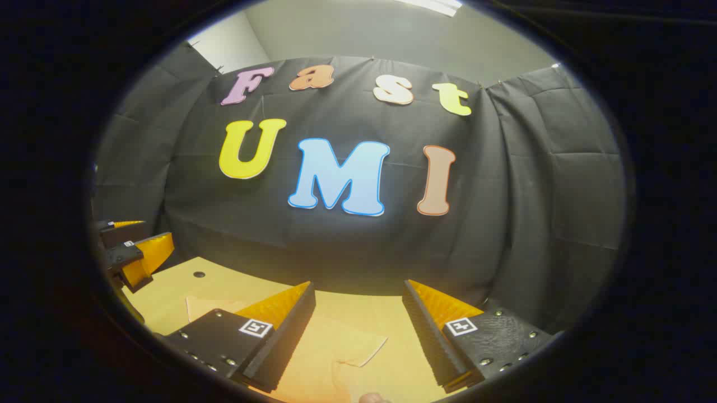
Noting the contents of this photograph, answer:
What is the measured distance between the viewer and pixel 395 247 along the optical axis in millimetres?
621

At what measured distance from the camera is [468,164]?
24.49 inches

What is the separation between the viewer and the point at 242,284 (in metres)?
0.487

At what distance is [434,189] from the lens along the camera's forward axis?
617 mm

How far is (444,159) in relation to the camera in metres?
0.615

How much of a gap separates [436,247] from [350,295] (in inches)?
15.08

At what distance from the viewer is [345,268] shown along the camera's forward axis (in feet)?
2.003

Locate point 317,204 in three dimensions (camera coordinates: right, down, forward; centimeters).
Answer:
(-14.5, -0.9, 60.9)

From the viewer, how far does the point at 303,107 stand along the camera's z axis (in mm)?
609

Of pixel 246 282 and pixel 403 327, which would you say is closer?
pixel 403 327

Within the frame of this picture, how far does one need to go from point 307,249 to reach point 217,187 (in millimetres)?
491

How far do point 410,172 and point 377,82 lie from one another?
50.0 centimetres

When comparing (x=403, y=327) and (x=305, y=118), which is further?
(x=305, y=118)

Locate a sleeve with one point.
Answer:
[341, 347]

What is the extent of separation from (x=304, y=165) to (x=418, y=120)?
493 mm

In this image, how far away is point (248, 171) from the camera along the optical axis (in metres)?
0.591

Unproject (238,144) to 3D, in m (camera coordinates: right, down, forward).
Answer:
(-0.515, -0.300, 0.590)

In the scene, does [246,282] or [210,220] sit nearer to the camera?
[246,282]
